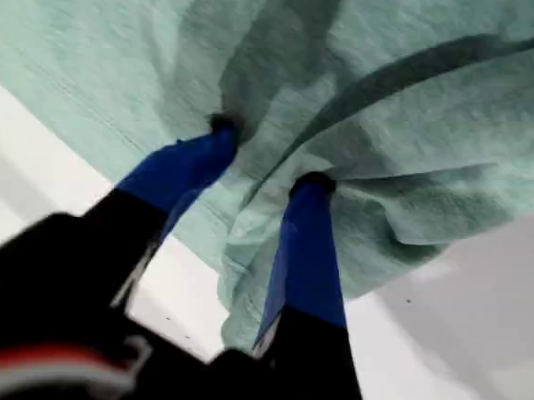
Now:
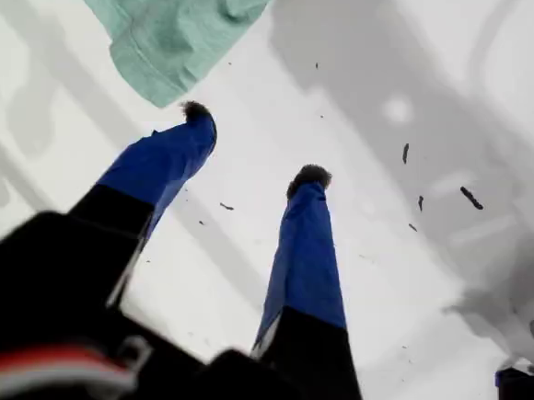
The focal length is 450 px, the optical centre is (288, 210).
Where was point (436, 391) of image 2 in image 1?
out of view
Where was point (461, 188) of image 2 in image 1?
out of view
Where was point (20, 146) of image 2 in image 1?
out of view
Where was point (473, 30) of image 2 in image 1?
out of view
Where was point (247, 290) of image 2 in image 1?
out of view
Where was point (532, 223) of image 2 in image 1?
out of view
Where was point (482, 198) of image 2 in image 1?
out of view
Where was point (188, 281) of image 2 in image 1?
out of view
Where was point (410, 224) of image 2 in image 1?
out of view
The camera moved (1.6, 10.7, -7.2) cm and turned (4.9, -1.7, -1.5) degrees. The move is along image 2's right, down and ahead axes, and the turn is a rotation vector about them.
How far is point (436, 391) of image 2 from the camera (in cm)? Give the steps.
In image 1: out of view, so can't triangulate
Depth by eye ~ 28.1 cm
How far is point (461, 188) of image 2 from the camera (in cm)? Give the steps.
In image 1: out of view, so can't triangulate
Depth by eye ~ 20.5 cm
